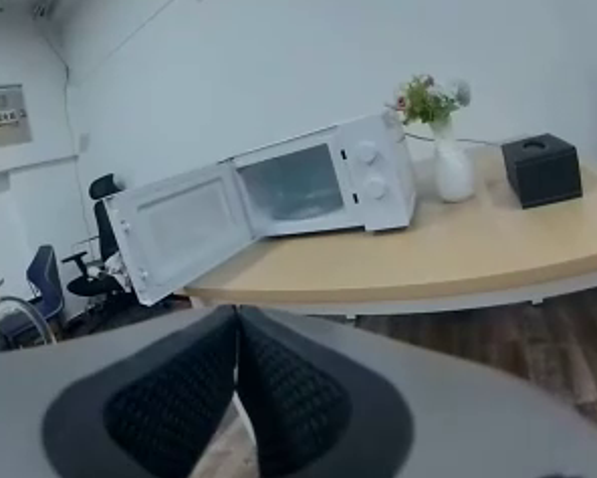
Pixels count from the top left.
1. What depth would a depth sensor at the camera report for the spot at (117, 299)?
254 centimetres
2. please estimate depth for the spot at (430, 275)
50 centimetres
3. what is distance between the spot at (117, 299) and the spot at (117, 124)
160 centimetres
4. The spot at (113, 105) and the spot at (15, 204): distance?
126 centimetres
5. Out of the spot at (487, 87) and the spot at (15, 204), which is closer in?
the spot at (487, 87)
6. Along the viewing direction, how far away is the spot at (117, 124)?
207 centimetres
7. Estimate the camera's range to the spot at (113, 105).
203 centimetres
